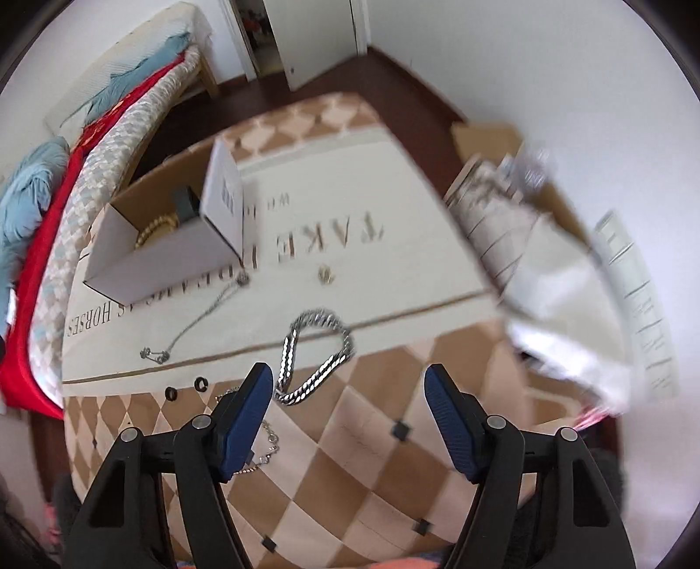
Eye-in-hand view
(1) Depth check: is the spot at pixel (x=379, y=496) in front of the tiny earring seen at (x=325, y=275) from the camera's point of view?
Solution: Yes.
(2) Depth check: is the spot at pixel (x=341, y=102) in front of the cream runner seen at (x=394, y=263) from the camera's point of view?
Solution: No.
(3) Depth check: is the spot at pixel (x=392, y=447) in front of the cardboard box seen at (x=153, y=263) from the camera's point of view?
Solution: Yes.
